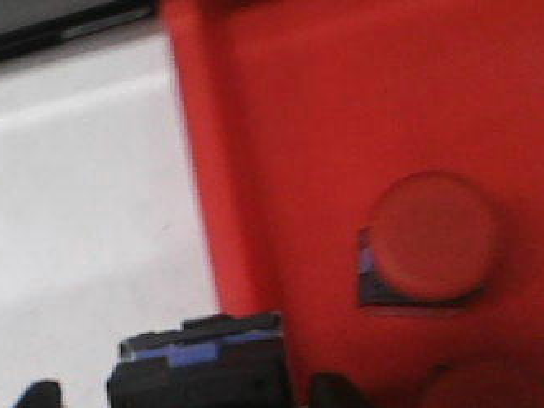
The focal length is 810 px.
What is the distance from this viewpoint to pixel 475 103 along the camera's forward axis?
1.084 feet

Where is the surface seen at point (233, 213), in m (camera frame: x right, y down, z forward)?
(-0.014, 0.004, 0.291)

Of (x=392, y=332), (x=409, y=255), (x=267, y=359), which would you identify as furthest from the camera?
(x=392, y=332)

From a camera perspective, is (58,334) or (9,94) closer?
(58,334)

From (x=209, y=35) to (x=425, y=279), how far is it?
138 mm

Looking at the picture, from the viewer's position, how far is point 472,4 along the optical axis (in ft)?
1.123

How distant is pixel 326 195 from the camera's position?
0.322 metres

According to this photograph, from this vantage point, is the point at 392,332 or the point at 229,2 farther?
the point at 229,2

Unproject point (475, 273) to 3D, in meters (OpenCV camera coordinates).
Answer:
(0.057, 0.020, 0.238)

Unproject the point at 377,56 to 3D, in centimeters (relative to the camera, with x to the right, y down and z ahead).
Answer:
(4.2, -5.9, 33.8)

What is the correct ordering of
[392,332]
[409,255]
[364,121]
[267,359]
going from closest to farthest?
[267,359] < [409,255] < [392,332] < [364,121]

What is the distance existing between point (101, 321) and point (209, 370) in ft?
0.702

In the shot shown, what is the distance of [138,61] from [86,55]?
0.91 inches

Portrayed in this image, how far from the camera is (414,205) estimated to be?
0.243 m

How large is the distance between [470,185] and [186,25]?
5.14 inches

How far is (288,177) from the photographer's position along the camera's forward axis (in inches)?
12.78

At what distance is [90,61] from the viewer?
34.5cm

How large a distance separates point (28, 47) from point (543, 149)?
0.704 feet

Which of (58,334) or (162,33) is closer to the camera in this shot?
(58,334)

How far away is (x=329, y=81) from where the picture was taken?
33.6 centimetres

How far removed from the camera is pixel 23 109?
1.117 feet

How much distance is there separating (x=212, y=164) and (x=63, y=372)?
10.0cm

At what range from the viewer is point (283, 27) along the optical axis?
34.3 cm
